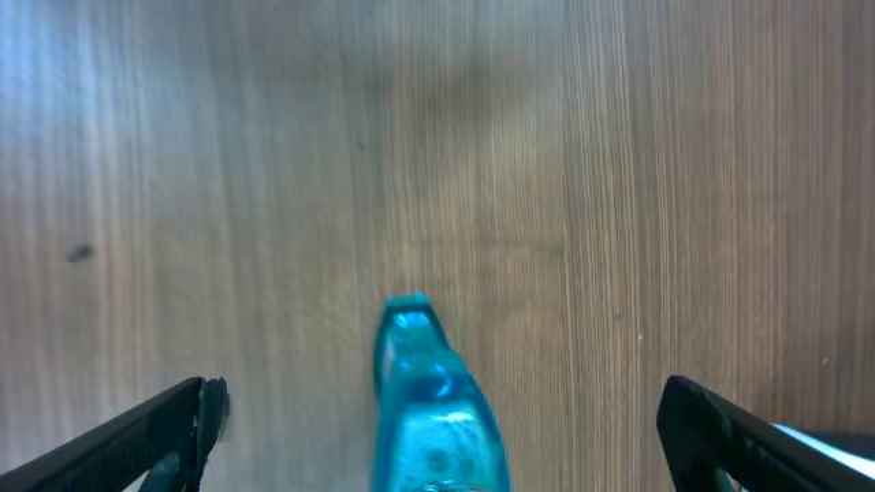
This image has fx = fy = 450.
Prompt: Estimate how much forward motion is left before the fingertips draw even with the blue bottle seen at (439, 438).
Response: 8 mm

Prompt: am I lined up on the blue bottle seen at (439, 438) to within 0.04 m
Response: Yes

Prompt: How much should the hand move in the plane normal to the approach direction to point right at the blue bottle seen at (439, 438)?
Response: Right by 1 mm, down by 20 mm

